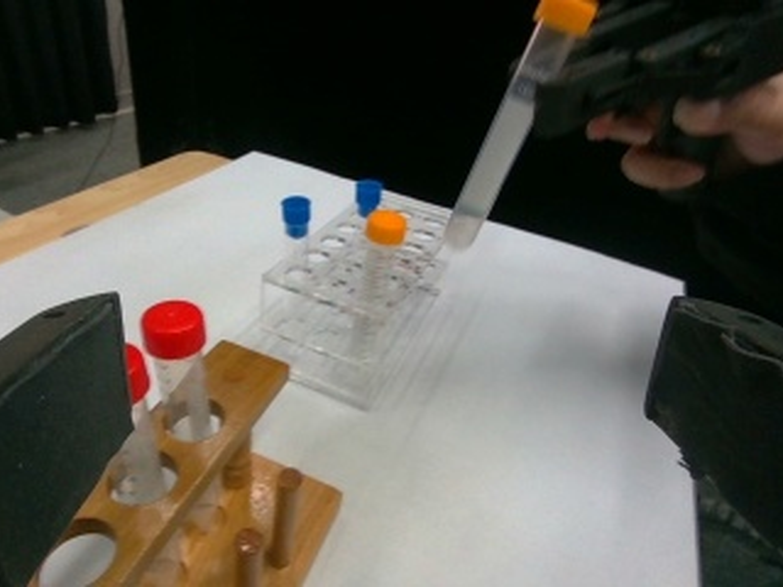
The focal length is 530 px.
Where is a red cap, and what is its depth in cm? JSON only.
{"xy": [174, 319], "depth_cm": 17.5}
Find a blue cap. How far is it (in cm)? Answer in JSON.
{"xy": [368, 187], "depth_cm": 32.3}
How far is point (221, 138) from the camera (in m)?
1.479
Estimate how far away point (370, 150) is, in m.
1.145
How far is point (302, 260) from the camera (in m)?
0.325
